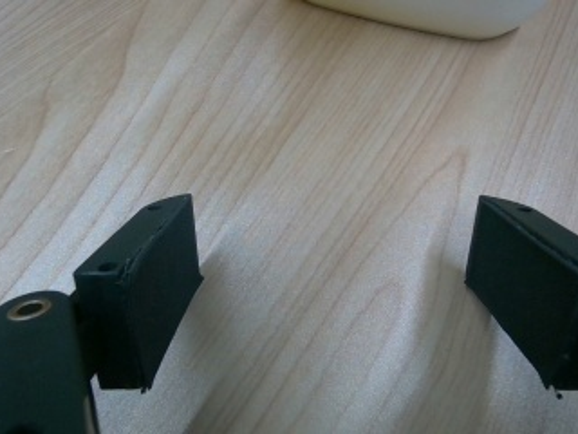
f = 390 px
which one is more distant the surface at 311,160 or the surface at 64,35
The surface at 64,35.
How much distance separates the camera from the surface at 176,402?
Around 91 mm.
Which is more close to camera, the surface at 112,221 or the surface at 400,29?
The surface at 112,221.
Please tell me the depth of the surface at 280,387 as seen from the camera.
Around 91 mm.
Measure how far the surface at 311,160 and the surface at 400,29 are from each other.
Around 68 mm.
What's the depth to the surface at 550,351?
Around 65 mm.
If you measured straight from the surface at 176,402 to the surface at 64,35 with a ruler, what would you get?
Around 137 mm.
